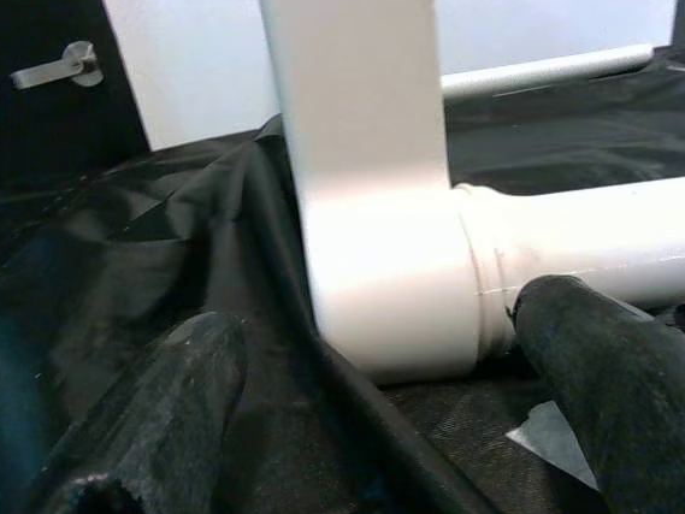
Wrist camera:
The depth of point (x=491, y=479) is 9.2 centimetres.
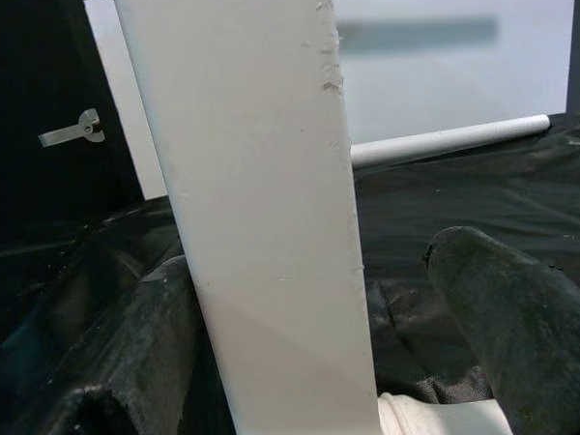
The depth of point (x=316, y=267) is 8.0 centimetres.
